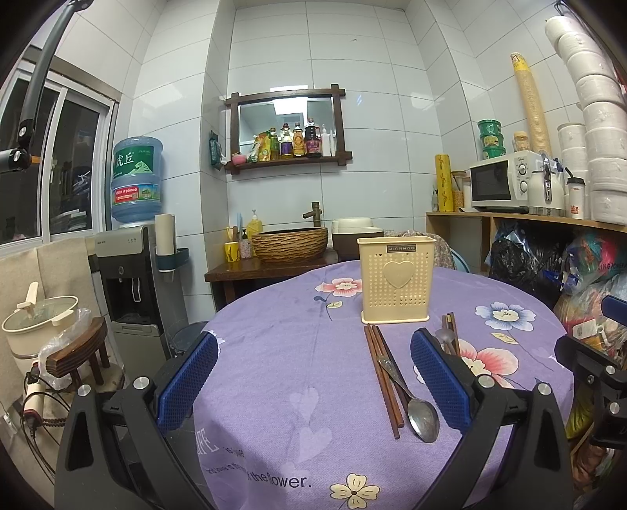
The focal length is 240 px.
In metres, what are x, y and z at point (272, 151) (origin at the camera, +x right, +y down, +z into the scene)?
(-0.245, -0.652, 1.285)

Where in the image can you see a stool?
[78,353]

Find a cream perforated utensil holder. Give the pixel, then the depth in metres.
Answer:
(397, 285), 0.410 metres

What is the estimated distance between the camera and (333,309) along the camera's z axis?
51.5 cm

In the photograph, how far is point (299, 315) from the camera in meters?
0.496

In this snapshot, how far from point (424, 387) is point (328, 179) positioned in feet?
4.400

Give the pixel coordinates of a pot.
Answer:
[39,322]

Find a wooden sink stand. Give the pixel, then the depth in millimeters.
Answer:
(274, 271), 1015 millimeters

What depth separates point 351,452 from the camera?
0.556ft

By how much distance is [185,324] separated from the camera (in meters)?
1.070

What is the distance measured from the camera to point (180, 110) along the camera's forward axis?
90.5cm

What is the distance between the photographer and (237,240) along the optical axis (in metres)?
1.378

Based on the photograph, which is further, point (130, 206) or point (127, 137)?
point (127, 137)

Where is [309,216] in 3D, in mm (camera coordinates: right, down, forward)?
(-26, -256, 1308)

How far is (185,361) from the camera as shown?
0.079 metres

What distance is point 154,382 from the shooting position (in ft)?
0.215

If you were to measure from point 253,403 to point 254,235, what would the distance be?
93.2cm

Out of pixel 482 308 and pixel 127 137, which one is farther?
pixel 127 137

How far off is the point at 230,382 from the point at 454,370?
0.294 metres

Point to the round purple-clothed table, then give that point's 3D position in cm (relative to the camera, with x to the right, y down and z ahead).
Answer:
[298,353], at (-2.4, 13.9, 35.4)

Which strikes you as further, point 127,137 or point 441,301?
point 127,137

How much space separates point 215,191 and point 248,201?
0.252 metres

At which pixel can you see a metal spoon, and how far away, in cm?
[421, 418], 18.8 cm
